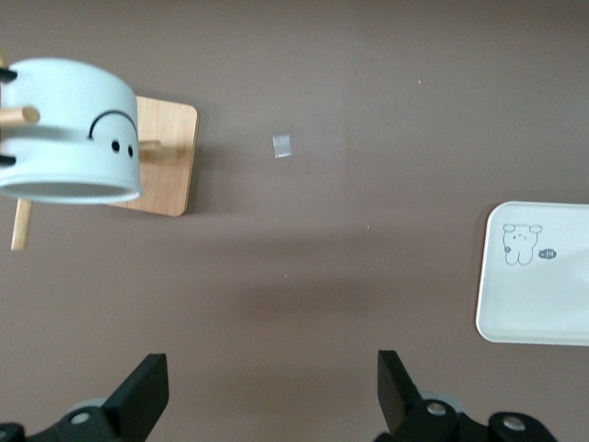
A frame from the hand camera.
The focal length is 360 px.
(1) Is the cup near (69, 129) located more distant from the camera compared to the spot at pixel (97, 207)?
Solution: no
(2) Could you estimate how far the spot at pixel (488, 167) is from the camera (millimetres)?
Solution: 526mm
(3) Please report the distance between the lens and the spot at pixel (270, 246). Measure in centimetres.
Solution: 54.0cm
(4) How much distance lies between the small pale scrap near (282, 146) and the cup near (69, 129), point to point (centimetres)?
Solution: 31.7cm
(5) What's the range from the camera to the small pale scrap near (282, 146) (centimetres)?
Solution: 52.2cm
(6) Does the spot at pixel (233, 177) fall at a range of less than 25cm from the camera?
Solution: no
